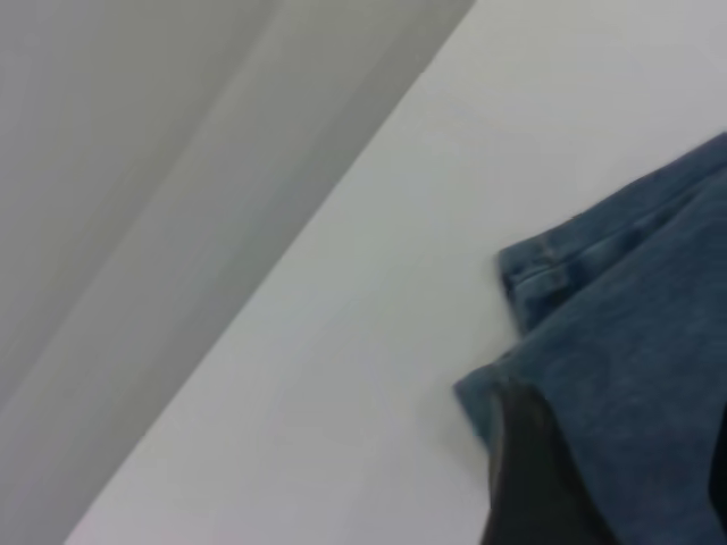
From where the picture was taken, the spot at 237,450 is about 287 millimetres away.
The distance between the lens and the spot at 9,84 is 265 millimetres.
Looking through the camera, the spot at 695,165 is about 241 millimetres away.
